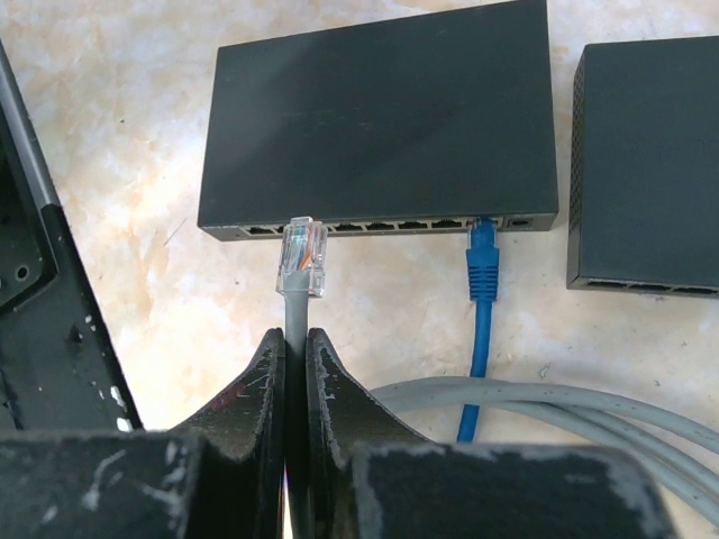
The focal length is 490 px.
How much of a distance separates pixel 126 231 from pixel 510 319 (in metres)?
0.207

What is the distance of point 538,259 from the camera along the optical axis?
8.53 inches

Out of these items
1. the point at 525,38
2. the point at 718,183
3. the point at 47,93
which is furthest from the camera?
the point at 47,93

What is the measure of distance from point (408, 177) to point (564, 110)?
0.082m

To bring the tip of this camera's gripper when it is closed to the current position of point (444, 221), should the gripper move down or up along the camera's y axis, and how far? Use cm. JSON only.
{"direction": "up", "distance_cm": 4.2}

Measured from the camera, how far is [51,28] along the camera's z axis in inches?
12.48

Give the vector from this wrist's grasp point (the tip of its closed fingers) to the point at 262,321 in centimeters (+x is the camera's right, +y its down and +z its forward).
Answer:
(-3.0, 0.4, 8.8)

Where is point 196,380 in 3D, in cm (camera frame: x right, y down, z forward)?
(-8.2, 5.5, 23.5)

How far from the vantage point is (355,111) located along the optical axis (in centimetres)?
22.3

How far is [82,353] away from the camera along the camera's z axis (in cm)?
25.0

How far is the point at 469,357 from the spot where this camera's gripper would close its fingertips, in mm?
93

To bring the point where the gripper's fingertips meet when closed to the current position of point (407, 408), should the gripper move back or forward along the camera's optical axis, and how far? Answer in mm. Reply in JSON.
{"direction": "forward", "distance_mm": 54}

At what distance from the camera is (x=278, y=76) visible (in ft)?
0.776

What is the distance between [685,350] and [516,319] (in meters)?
0.062

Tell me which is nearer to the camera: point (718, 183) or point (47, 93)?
point (718, 183)

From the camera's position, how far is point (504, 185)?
20.2 cm

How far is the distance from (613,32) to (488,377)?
6.70 inches

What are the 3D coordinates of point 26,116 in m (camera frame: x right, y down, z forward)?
(-0.224, -0.103, 0.305)

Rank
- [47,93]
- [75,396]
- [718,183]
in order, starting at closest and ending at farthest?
[718,183] → [75,396] → [47,93]

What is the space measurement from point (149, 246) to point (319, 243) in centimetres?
16.1

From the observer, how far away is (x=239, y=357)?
0.765 feet

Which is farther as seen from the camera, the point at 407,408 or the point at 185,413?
the point at 185,413

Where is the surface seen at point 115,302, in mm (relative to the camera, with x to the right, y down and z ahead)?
(-134, 18, 255)

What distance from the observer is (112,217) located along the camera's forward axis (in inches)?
10.59

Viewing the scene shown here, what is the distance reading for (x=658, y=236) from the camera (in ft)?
0.610

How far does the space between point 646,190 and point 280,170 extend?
0.148 meters
